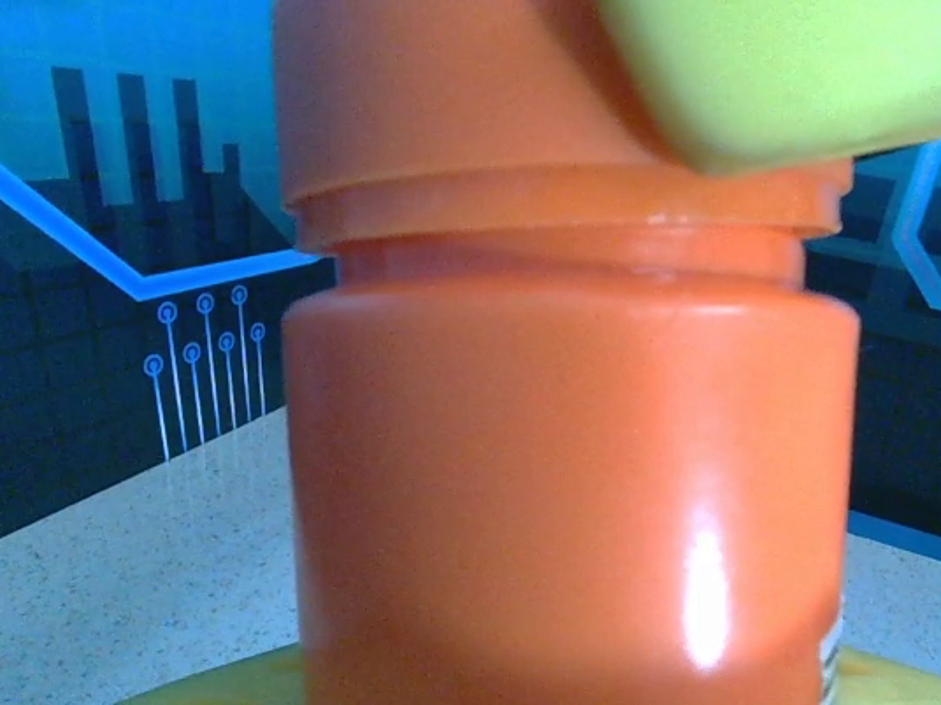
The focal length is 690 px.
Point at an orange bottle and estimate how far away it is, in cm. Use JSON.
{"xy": [569, 377], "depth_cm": 4.5}
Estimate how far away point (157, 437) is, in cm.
55.8
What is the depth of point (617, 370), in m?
0.045
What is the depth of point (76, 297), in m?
0.466
